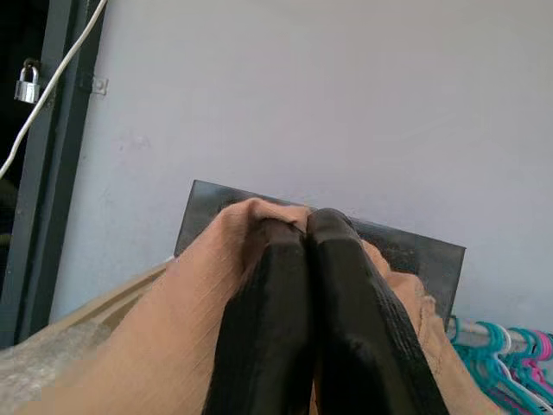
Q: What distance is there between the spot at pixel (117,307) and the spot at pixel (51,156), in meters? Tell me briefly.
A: That's roughly 0.506 m.
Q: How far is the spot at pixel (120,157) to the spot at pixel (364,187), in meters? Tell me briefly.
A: Looks like 0.546 m.
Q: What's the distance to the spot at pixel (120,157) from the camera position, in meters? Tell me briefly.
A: Approximately 0.799 m.
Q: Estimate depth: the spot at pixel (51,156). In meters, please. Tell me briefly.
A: About 0.761 m from the camera.
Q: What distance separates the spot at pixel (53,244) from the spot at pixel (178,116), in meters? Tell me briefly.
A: Roughly 0.406 m.
